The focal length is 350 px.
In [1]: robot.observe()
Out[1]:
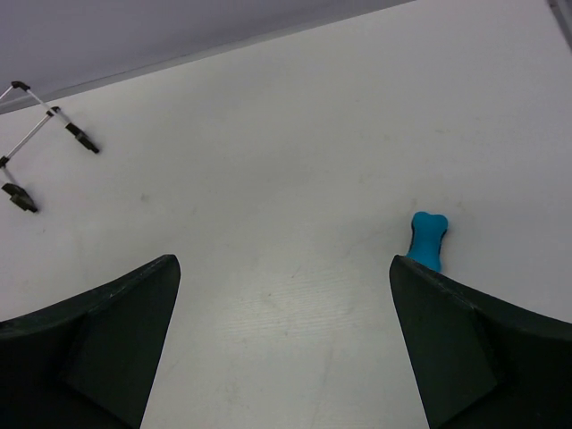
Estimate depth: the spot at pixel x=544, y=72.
0.441 meters
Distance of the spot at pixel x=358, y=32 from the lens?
0.549 meters
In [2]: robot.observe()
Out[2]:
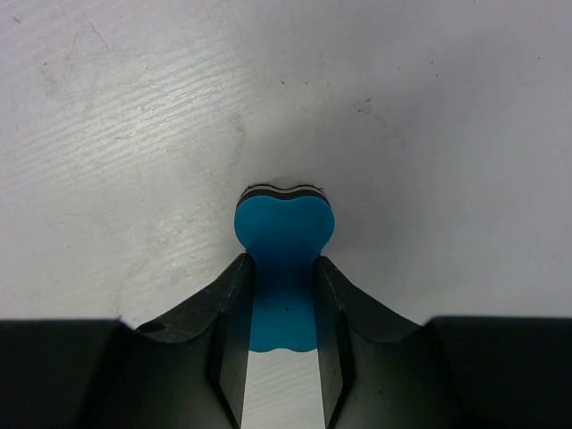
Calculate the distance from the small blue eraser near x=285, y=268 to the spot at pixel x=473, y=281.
0.095 meters
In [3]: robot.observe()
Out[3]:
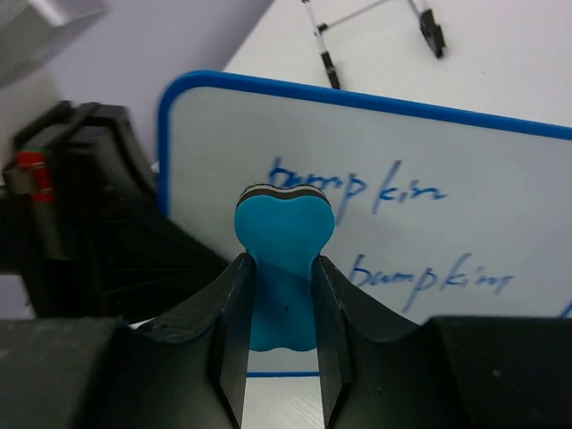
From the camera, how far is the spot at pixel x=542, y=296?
0.230 meters
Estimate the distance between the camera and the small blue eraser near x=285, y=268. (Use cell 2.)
0.136 meters
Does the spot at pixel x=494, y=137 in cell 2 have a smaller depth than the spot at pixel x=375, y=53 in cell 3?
yes
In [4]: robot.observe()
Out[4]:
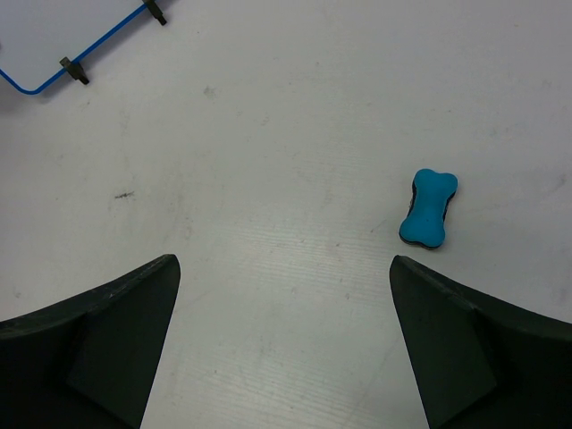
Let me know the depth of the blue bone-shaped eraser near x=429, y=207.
0.315 meters
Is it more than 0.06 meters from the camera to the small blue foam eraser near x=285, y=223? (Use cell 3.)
yes
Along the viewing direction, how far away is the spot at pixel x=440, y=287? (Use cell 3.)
0.218 meters
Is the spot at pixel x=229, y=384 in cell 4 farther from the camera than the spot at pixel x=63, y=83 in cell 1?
no
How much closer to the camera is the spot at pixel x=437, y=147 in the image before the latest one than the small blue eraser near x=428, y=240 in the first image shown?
0.213 meters
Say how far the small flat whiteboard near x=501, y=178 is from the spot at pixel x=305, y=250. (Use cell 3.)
0.123 meters
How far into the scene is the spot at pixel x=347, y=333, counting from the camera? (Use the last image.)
0.326 meters
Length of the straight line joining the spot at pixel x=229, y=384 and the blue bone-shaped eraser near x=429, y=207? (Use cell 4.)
0.254 meters
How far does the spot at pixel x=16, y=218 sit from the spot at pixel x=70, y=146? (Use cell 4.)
0.124 meters
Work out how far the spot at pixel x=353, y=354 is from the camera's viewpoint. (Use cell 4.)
0.319 meters
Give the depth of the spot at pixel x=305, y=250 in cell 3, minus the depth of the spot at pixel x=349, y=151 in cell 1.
-0.343 meters
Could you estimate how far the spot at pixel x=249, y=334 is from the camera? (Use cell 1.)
0.425 meters
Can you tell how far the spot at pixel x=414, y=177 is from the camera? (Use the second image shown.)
0.147 meters
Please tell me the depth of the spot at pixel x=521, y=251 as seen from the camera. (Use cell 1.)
0.377 meters
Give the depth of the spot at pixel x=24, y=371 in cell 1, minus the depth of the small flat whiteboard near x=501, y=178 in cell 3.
-0.123 meters
